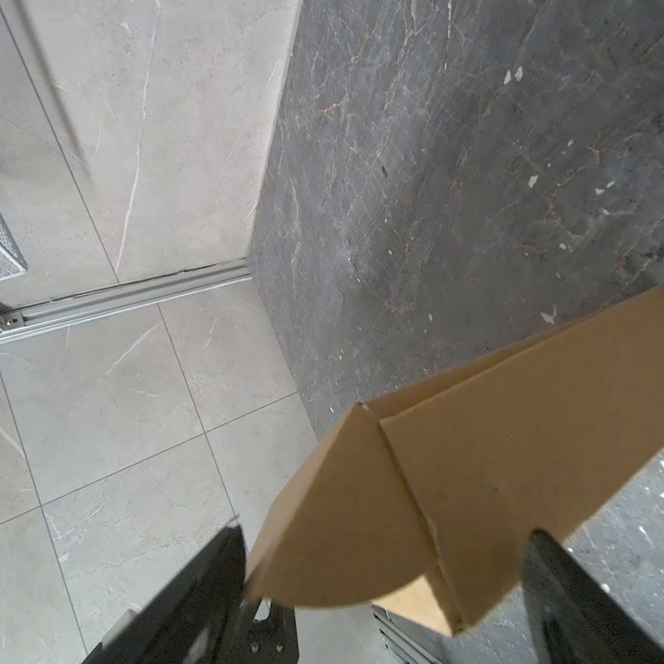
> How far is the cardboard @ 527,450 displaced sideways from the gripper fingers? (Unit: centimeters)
right: 4.1
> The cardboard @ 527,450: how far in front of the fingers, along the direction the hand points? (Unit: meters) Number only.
0.023
